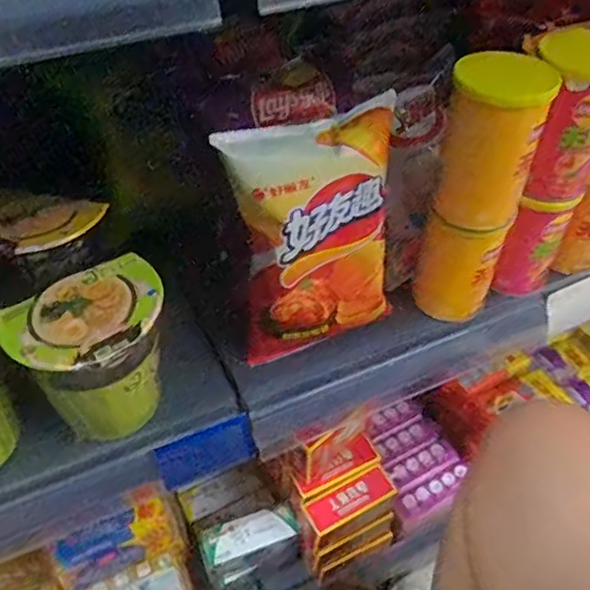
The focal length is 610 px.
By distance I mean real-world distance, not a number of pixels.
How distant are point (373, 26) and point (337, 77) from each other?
0.205 feet

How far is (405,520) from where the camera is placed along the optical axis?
70.9 centimetres

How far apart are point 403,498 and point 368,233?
0.39m

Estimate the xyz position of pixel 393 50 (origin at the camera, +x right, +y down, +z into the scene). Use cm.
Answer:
(9.6, -24.0, 59.4)

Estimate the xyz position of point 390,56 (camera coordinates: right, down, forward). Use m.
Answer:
(0.094, -0.236, 0.598)

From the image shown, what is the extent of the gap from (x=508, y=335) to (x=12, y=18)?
0.49 m

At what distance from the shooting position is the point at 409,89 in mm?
612

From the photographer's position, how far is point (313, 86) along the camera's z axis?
475 millimetres

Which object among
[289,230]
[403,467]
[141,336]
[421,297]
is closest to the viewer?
[141,336]

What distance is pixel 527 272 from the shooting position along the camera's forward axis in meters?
0.56

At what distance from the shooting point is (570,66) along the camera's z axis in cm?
50.0

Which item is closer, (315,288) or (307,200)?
(307,200)

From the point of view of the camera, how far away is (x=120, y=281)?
0.42 metres

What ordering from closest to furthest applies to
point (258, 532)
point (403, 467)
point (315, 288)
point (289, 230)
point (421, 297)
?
point (289, 230), point (315, 288), point (421, 297), point (258, 532), point (403, 467)

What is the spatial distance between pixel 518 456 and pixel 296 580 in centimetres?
33.5

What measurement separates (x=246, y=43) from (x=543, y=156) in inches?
9.30

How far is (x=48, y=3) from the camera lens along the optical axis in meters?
0.23

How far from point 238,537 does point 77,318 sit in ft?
1.12

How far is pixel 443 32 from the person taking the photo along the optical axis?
1.900ft

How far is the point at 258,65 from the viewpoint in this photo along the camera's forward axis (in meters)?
0.46

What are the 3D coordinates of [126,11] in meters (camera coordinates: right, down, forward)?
(-0.067, -0.113, 0.238)

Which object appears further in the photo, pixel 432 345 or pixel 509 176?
pixel 432 345

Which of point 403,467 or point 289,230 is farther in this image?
point 403,467
